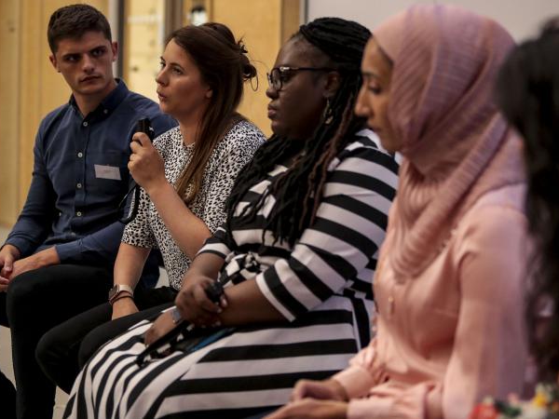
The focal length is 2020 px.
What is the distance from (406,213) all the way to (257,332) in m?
1.04

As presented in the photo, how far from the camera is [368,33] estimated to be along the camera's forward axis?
5.01 meters

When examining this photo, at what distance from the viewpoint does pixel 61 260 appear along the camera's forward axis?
671 cm

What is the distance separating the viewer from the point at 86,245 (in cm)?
670

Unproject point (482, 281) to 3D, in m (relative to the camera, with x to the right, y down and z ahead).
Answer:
(0.33, 0.12, 3.26)

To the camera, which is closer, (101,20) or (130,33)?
(101,20)

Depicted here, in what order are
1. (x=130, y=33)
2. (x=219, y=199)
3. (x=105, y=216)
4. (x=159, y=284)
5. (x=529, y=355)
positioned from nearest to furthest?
(x=529, y=355) < (x=219, y=199) < (x=105, y=216) < (x=159, y=284) < (x=130, y=33)

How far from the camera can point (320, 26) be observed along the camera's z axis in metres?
5.03

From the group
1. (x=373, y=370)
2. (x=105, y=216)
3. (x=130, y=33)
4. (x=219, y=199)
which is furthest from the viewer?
(x=130, y=33)

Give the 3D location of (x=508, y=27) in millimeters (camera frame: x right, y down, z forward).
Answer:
(999, -796, 8822)

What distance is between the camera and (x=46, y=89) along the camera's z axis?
19098mm

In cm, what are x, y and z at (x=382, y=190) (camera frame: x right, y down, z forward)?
(23, -4, 459)

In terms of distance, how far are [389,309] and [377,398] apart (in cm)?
20

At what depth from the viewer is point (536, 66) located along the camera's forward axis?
2.56m

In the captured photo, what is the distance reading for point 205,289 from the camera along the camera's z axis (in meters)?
4.76

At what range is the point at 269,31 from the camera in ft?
41.2

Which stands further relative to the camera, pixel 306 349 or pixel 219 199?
pixel 219 199

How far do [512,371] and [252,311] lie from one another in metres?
1.48

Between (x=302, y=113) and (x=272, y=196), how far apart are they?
8.8 inches

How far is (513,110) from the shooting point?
8.44 ft

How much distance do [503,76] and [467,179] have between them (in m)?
0.84

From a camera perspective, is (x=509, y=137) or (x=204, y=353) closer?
(x=509, y=137)

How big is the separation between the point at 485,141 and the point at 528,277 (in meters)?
0.58
